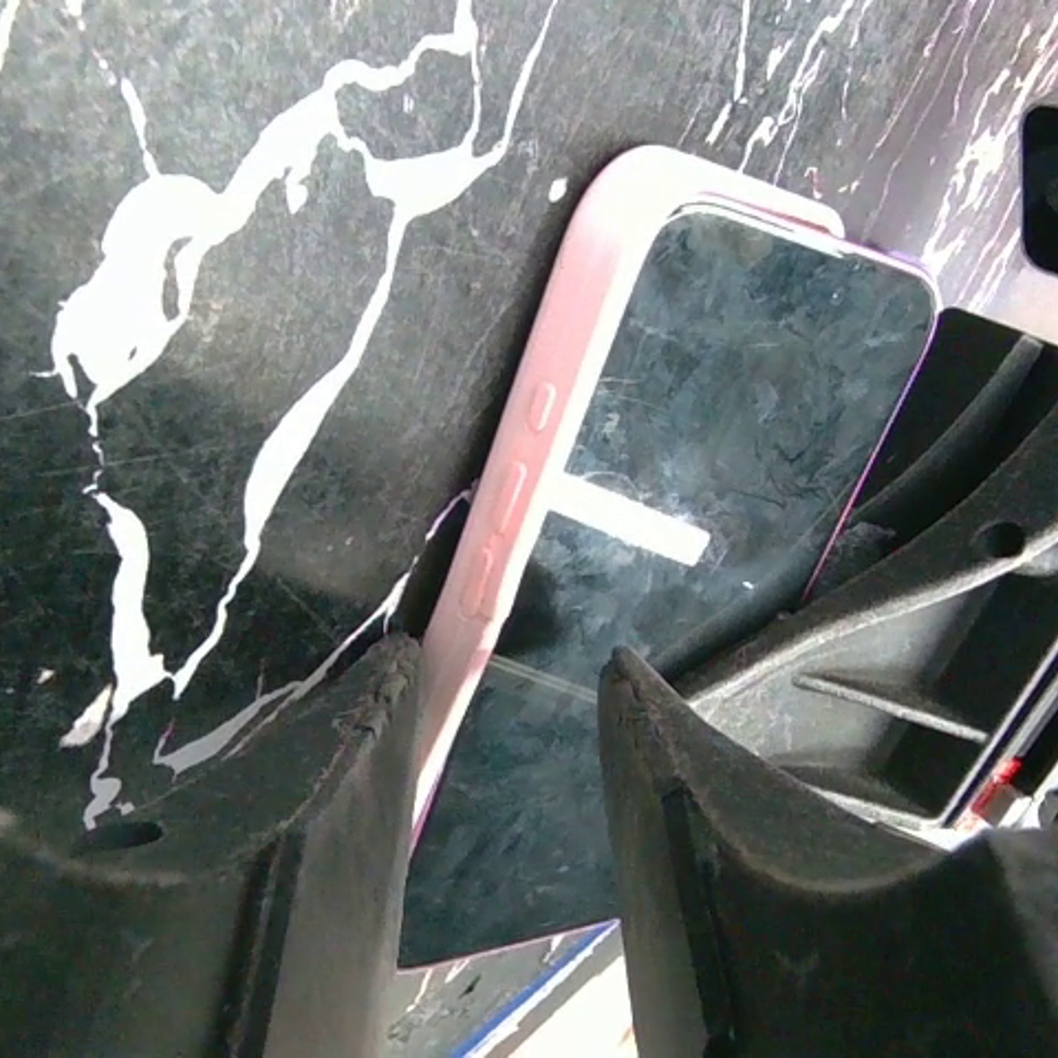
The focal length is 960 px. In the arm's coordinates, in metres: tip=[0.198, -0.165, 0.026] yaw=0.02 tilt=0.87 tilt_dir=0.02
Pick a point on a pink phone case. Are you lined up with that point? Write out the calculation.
Pink phone case: at (657, 181)
Going straight down, the gripper lands at: (505, 651)
Offset right in the image ≈ 0.034 m
Offset up in the image ≈ 0.062 m
Image right, in the arm's axes = (cos(yaw), sin(yaw)) = (cos(0.02), sin(0.02)) = (1.000, 0.020)
Image up, in the arm's axes = (-sin(yaw), cos(yaw)) = (-0.020, 1.000)
Move = offset right × image right + offset up × image up = 0.034 × (1.000, 0.020) + 0.062 × (-0.020, 1.000) = (0.033, 0.063) m
Target = tip + move = (0.198, -0.165) + (0.033, 0.063) = (0.231, -0.102) m
Distance to move = √(0.033² + 0.063²) = 0.071 m
Lined up (within 0.02 m)? 0.071 ≥ 0.02, so no
